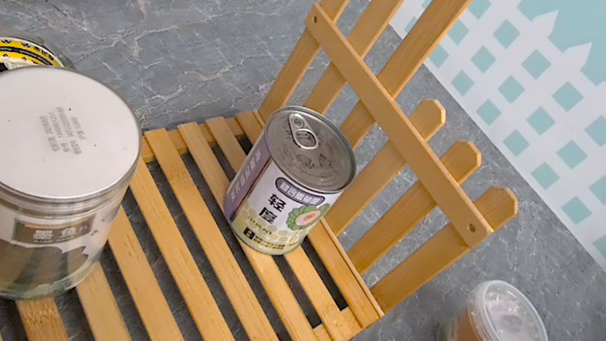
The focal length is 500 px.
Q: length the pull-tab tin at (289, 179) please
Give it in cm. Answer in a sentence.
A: The real-world length of the pull-tab tin at (289, 179) comes to approximately 11.0cm.
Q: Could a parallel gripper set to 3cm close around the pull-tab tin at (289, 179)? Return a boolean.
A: False
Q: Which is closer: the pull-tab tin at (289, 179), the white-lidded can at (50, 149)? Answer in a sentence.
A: Out of the pull-tab tin at (289, 179) and the white-lidded can at (50, 149), closest to the camera is the white-lidded can.
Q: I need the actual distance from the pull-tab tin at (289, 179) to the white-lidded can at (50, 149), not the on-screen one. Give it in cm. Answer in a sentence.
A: distance from the pull-tab tin at (289, 179) to the white-lidded can at (50, 149) is roughly 15.5cm
